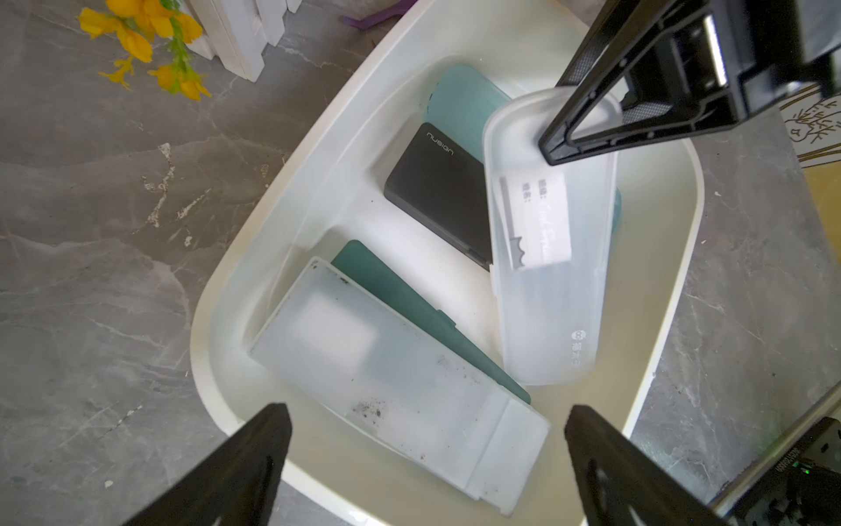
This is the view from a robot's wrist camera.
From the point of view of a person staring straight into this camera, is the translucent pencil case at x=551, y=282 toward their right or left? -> left
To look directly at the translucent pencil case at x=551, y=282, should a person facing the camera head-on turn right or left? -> left
